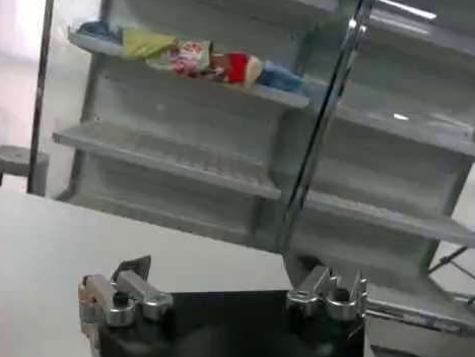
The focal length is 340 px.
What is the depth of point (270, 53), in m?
1.53
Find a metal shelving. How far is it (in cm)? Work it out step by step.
Position in the image: (128, 145)
Endpoints: (65, 129), (273, 183)
Size in the image = √((273 − 65)² + (183 − 129)²) = 215 px
Real size ≈ 87.9 cm
Distance from the camera = focal length × real size ÷ size in the image = 340 × 87.9 ÷ 215 = 139.0 cm
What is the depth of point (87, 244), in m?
0.50
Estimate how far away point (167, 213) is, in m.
1.69
